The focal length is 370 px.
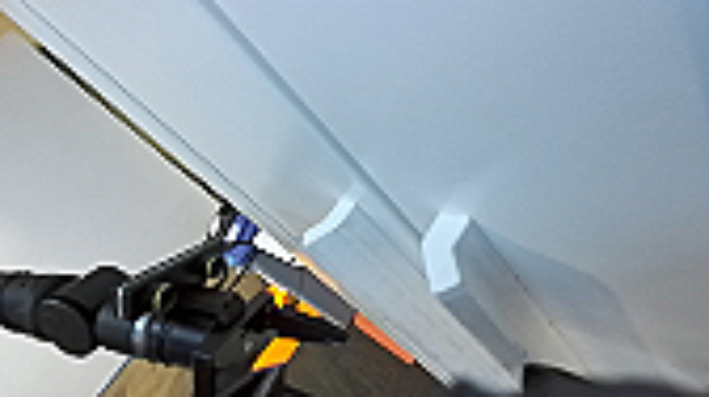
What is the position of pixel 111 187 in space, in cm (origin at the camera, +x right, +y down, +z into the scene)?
(-117.5, -7.0, 185.6)

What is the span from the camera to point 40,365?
1.690 metres

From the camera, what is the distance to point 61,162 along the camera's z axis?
1740 mm

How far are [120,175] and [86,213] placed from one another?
0.240 m

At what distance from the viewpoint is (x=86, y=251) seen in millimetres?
1821

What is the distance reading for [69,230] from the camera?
1.780 meters

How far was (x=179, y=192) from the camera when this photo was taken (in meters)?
2.026

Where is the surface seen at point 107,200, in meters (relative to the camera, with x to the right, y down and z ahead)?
(-1.194, -0.006, 1.852)

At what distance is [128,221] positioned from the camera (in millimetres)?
1910

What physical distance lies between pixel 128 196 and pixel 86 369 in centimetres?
86.6

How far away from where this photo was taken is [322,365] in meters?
1.670

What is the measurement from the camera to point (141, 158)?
191.1cm

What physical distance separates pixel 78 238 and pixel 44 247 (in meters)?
0.136

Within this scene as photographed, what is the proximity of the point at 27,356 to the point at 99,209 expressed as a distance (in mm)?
725

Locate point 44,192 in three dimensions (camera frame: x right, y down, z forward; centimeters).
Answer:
(-140.8, -4.5, 171.8)

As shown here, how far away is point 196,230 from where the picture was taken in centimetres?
208.8
